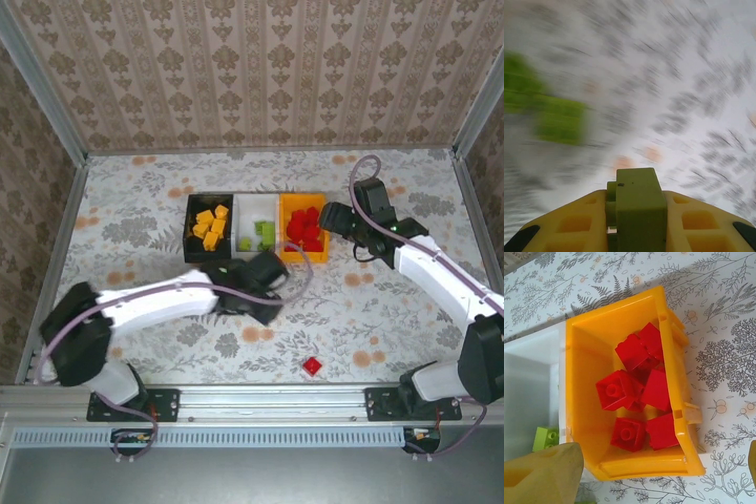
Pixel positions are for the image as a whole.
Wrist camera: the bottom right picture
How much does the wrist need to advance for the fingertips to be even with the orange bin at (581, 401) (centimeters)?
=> 12.8 centimeters
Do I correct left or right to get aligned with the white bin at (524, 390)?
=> Left
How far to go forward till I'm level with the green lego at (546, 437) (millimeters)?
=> 153 millimeters
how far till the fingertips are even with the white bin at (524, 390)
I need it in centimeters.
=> 19.6 centimeters
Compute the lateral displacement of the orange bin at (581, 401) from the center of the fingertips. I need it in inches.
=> Left by 3.4 inches
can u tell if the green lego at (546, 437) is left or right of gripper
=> Left
